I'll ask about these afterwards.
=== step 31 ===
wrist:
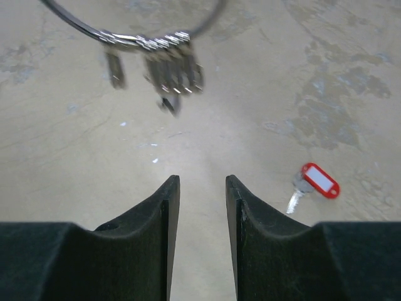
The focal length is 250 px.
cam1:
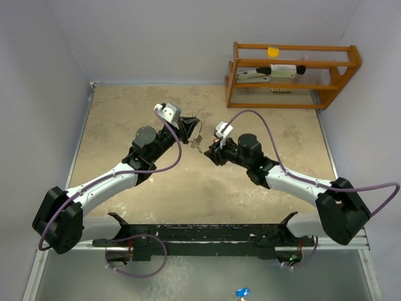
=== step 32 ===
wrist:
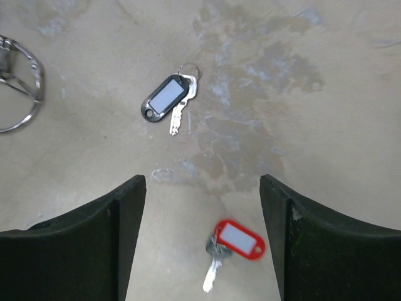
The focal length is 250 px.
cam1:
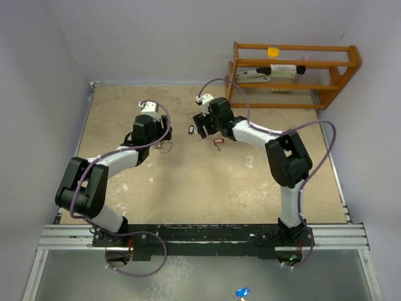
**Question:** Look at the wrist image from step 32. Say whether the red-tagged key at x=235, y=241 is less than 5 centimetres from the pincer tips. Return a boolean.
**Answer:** False

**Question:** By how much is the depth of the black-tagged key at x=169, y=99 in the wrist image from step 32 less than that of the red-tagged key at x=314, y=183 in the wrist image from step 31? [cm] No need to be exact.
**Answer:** 7 centimetres

